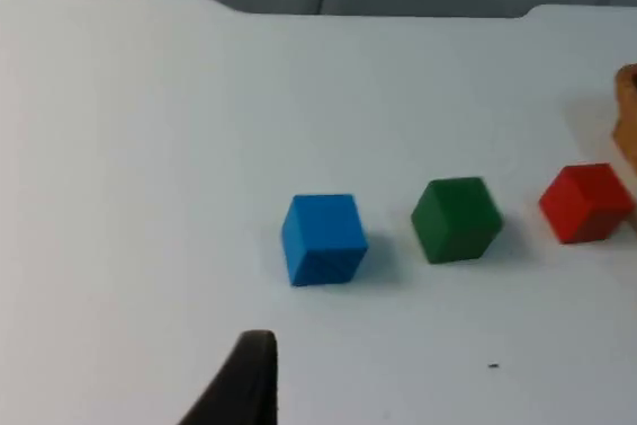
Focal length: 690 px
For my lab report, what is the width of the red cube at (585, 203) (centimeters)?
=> 7 cm
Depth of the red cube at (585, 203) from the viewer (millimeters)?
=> 585 mm
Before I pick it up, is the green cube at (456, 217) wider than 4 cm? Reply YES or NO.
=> YES
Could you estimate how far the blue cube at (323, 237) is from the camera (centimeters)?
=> 50 cm
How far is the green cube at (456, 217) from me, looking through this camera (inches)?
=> 21 in
